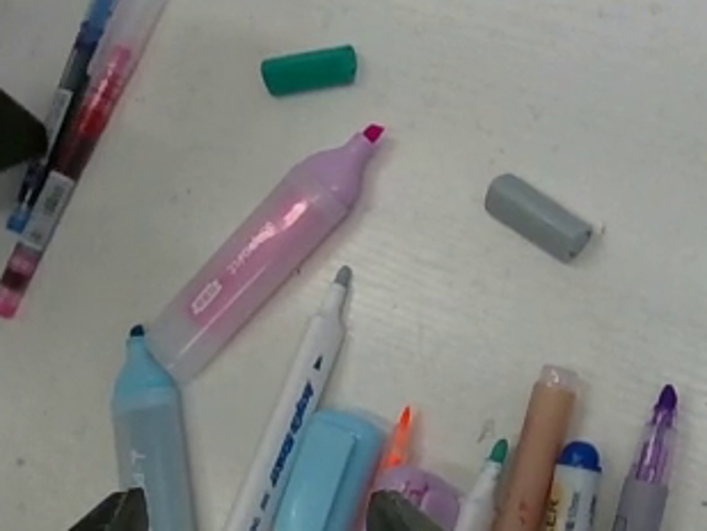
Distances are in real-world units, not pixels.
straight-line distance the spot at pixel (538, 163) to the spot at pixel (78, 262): 0.166 metres.
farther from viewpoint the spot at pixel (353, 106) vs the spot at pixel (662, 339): The spot at pixel (353, 106).
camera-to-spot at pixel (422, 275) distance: 0.279 metres.
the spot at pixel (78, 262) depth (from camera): 0.328 metres.
